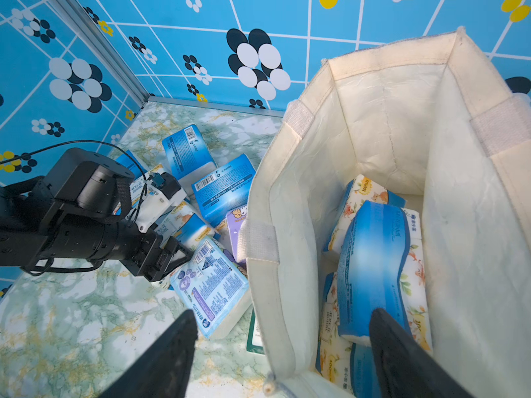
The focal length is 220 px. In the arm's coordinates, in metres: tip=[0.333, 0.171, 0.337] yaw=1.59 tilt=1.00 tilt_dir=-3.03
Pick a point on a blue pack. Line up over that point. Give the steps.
Blue pack: at (222, 191)
Where the gripper would land: (295, 328)
Error right in the picture ≈ -0.154 m
Error up in the picture ≈ 0.229 m
Picture right, in the arm's axes = (cos(yaw), sin(yaw)) = (cos(1.59), sin(1.59)) = (-0.019, 1.000)
Picture up, in the arm's axes = (-sin(yaw), cos(yaw)) = (-1.000, -0.019)
Move = error right × picture right + error up × picture up = -0.154 × (-0.019, 1.000) + 0.229 × (-1.000, -0.019) = (-0.226, -0.158) m
Goal = tip + move = (0.333, 0.171) + (-0.226, -0.158) = (0.107, 0.013) m
Distance to move = √((-0.226)² + (-0.158)²) = 0.276 m
Lined up before moving (within 0.02 m)? 0.276 ≥ 0.02, so no
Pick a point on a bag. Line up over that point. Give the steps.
Bag: at (408, 113)
Where the gripper would land: (295, 328)
Error right in the picture ≈ 0.152 m
Error up in the picture ≈ 0.231 m
Picture right, in the arm's axes = (cos(yaw), sin(yaw)) = (cos(1.59), sin(1.59)) = (-0.019, 1.000)
Picture up, in the arm's axes = (-sin(yaw), cos(yaw)) = (-1.000, -0.019)
Move = error right × picture right + error up × picture up = 0.152 × (-0.019, 1.000) + 0.231 × (-1.000, -0.019) = (-0.234, 0.148) m
Goal = tip + move = (0.333, 0.171) + (-0.234, 0.148) = (0.099, 0.319) m
Distance to move = √((-0.234)² + 0.148²) = 0.277 m
Lined up before moving (within 0.02 m)? 0.277 ≥ 0.02, so no
